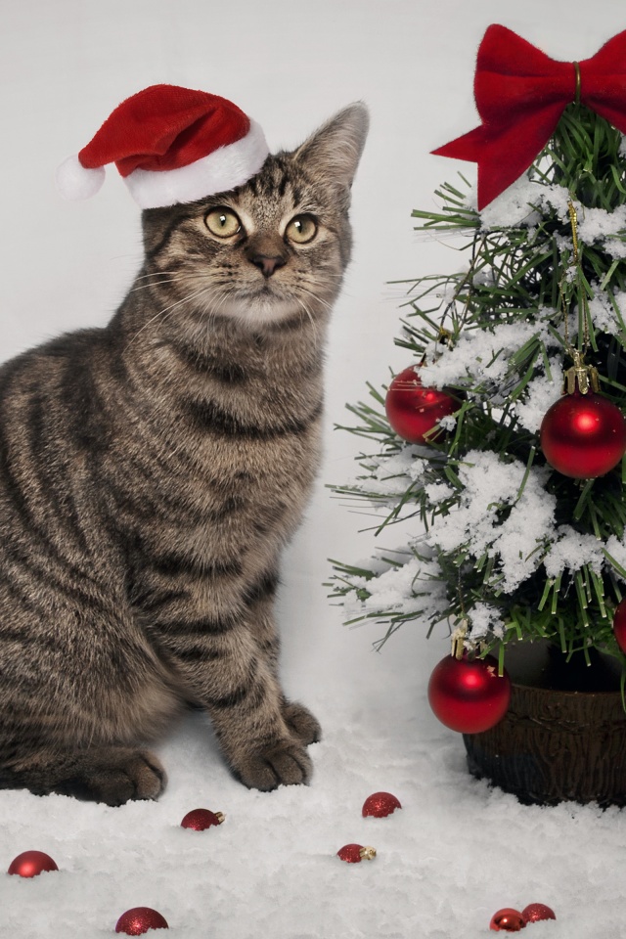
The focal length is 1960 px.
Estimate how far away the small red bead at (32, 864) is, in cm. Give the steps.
Endpoints: (7, 873), (53, 860)
Real size ≈ 2.1 cm
Size in the image = √((53 − 7)² + (873 − 860)²) = 48 px
Depth = focal length × real size ÷ size in the image = 1960 × 2.1 ÷ 48 = 85.8 cm
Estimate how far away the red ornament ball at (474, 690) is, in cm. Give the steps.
Endpoints: (427, 695), (510, 695)
Real size ≈ 3.7 cm
Size in the image = 510 − 427 = 83 px
Depth = focal length × real size ÷ size in the image = 1960 × 3.7 ÷ 83 = 87.4 cm
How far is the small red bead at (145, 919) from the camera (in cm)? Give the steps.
Endpoints: (115, 930), (165, 918)
Real size ≈ 2.2 cm
Size in the image = √((165 − 115)² + (930 − 918)²) = 51 px
Depth = focal length × real size ÷ size in the image = 1960 × 2.2 ÷ 51 = 84.5 cm
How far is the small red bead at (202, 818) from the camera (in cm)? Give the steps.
Endpoints: (183, 817), (222, 822)
Real size ≈ 1.9 cm
Size in the image = √((222 − 183)² + (822 − 817)²) = 39 px
Depth = focal length × real size ÷ size in the image = 1960 × 1.9 ÷ 39 = 95.5 cm
